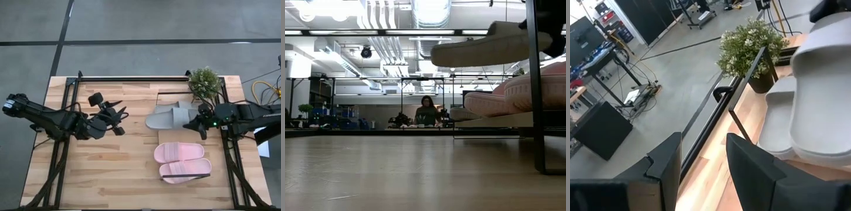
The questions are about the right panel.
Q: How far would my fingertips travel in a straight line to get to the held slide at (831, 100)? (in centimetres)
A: 22.4 cm
